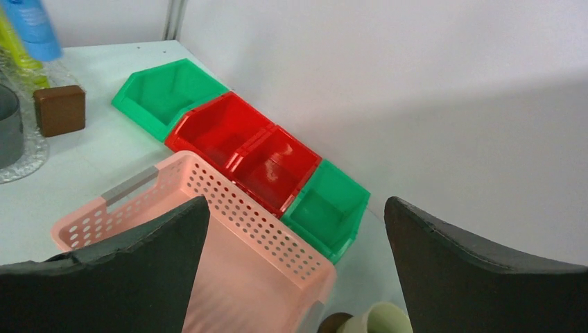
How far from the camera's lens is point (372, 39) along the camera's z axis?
1.896 ft

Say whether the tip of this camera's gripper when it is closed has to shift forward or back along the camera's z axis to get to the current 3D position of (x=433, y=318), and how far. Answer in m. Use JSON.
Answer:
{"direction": "back", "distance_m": 0.052}

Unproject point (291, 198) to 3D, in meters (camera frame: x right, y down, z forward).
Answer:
(-0.008, 0.052, 0.510)

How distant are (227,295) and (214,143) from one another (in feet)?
1.006

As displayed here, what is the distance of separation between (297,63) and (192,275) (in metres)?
0.621

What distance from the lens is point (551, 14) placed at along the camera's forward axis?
43.9 cm

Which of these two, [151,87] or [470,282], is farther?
[151,87]

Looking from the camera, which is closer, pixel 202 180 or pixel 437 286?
pixel 437 286

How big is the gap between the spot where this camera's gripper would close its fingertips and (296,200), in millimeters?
359

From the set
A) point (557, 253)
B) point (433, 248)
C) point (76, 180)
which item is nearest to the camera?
point (433, 248)

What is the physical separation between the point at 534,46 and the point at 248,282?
573 mm

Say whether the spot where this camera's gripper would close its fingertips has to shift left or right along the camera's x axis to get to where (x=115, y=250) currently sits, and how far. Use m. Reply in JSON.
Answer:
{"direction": "left", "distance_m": 0.049}

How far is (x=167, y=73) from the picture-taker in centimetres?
59.5

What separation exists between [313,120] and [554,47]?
1.464 feet

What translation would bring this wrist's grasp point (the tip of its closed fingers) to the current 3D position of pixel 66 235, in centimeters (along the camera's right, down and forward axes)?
(-24.9, 5.6, 17.0)

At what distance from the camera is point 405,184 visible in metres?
0.655

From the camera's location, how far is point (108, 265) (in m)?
0.071

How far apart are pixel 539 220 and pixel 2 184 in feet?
2.800

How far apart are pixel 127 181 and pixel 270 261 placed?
245 millimetres

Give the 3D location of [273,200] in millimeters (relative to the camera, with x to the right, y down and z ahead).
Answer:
(-44, 63, 578)

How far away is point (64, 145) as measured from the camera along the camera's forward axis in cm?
46.2

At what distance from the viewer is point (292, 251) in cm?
45.8

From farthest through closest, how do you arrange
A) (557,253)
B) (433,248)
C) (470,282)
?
(557,253)
(433,248)
(470,282)

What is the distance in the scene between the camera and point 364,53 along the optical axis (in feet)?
1.951

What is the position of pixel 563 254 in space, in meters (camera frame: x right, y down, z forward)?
(0.496, 0.160, 0.548)

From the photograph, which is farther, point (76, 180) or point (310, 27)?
point (310, 27)

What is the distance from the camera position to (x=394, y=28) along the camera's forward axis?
551 mm
